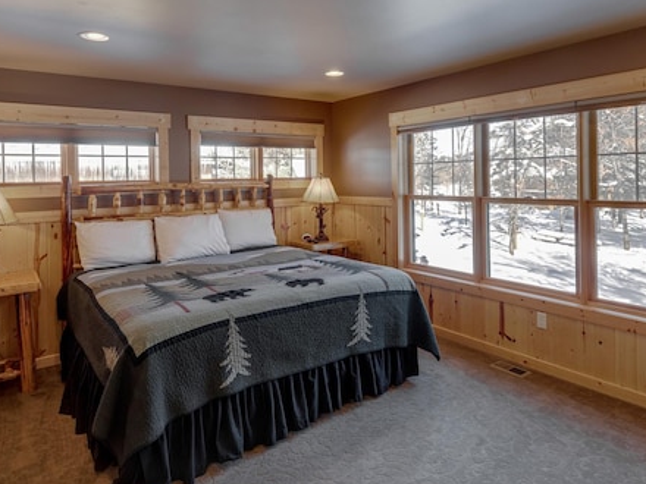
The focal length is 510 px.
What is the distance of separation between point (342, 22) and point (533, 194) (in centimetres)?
186

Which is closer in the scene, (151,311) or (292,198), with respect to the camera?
(151,311)

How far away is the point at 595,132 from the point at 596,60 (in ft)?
1.46

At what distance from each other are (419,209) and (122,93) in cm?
273

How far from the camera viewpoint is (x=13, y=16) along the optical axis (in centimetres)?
279

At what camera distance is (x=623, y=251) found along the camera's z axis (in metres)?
3.21

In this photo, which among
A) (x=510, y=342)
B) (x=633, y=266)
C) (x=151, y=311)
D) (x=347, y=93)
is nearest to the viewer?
(x=151, y=311)

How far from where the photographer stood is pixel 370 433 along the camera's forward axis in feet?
9.24

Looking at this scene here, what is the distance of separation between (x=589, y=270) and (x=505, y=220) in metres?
0.78

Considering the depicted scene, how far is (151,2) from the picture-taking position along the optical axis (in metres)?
2.58

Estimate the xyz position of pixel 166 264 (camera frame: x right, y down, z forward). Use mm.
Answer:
(-1164, 172, 3883)

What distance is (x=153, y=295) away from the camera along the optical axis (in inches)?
116

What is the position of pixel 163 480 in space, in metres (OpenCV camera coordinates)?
(-0.71, 1.07, 2.31)

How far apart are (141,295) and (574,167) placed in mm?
2893

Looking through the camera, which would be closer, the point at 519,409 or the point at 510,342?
the point at 519,409

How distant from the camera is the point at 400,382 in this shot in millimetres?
3431

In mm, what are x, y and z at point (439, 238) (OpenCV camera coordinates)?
(1049, -32, 4541)

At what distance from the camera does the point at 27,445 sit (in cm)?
282

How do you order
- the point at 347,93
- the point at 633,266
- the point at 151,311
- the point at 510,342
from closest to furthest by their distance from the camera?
the point at 151,311 → the point at 633,266 → the point at 510,342 → the point at 347,93

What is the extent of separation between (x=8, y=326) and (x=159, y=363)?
7.30 ft

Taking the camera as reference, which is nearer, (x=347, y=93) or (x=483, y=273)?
(x=483, y=273)

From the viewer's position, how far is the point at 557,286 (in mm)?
3610

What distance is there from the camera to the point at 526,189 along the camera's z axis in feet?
12.3
